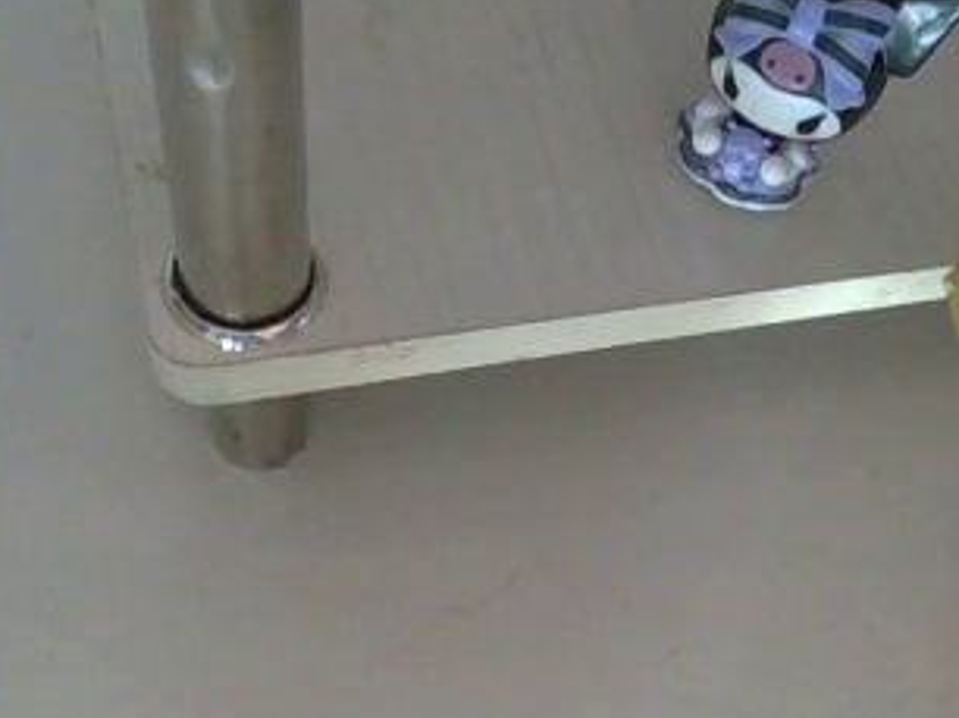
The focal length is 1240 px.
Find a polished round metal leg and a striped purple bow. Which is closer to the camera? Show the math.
Polished round metal leg: at (258, 437), depth ≈ 28.4 cm
Striped purple bow: at (844, 32), depth ≈ 23.1 cm
Depths: 23.1 < 28.4
Closer: striped purple bow
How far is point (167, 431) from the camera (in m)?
0.29
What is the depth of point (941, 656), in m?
0.31
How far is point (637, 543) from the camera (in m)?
0.31
